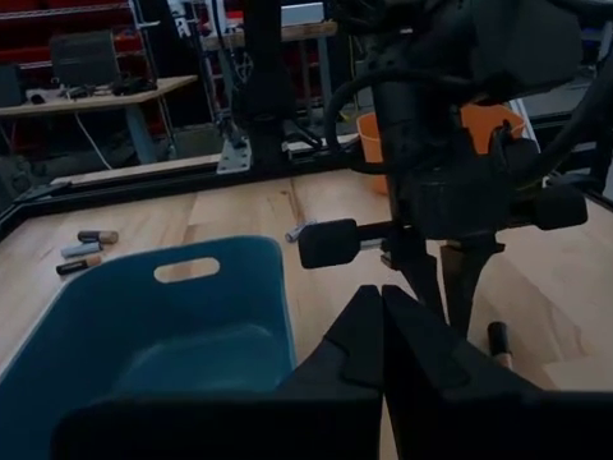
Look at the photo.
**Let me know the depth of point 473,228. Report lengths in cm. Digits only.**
21.1

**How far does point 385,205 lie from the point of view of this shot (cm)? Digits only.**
51.2

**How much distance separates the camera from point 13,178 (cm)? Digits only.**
339.1

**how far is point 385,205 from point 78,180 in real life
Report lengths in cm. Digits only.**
53.5

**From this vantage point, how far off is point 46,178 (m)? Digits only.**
3.414

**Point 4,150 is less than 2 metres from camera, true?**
no

